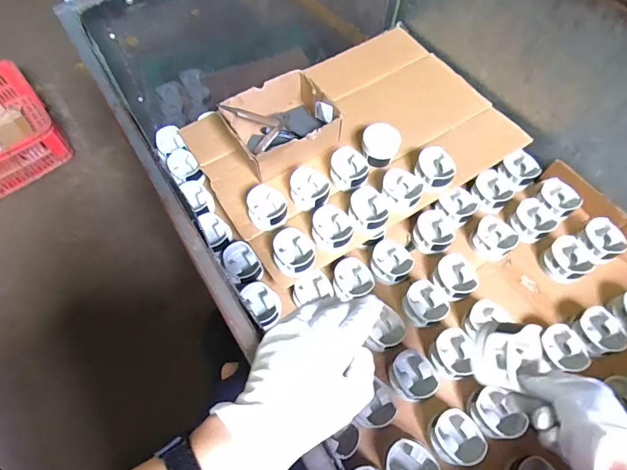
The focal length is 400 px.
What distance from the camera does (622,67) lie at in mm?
687

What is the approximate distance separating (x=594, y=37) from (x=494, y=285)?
0.459 meters

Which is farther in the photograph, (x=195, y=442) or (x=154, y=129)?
(x=154, y=129)

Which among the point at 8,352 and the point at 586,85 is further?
the point at 8,352

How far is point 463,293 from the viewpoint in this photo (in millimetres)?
752

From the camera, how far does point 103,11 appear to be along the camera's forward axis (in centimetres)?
65.6

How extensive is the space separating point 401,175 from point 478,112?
29.1cm

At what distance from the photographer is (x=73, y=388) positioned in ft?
3.206

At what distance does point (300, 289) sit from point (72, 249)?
31.07 inches

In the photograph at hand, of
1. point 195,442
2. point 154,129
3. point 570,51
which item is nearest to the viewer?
point 195,442

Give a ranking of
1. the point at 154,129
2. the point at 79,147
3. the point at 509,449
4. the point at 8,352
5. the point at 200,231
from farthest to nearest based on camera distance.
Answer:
the point at 79,147 → the point at 8,352 → the point at 154,129 → the point at 509,449 → the point at 200,231

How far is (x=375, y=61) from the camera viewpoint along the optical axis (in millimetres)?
965

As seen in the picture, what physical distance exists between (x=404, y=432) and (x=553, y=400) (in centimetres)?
31.2

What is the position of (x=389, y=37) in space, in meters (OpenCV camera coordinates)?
(0.186, -0.490, 0.999)

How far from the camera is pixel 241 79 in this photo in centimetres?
126.7

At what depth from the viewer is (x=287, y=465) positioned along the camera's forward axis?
301mm

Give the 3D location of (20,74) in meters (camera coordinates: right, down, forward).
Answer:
(-1.069, -0.585, 1.397)

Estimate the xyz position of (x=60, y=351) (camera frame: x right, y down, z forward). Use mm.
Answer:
(-666, 307, 1012)

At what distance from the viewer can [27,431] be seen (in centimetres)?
90.5

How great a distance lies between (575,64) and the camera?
2.450ft

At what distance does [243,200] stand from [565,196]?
0.651 metres

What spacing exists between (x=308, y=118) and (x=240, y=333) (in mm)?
579

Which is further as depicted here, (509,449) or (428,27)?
(428,27)
